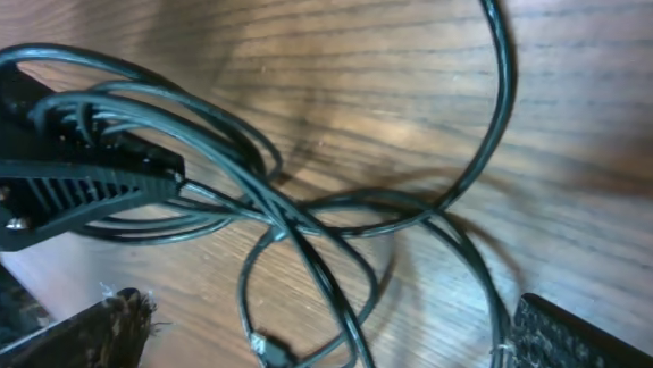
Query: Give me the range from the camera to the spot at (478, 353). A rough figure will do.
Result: 153 mm
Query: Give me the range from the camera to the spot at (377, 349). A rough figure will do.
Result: 189 mm
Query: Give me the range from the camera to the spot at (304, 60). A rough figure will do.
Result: 160 mm
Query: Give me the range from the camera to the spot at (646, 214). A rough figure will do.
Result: 104 mm
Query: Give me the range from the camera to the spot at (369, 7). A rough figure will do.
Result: 135 mm
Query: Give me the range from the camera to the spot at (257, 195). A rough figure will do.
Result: 135 mm
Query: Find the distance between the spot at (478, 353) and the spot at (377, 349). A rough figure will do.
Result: 54 mm
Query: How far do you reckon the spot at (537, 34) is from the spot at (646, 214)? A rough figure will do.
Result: 61 mm
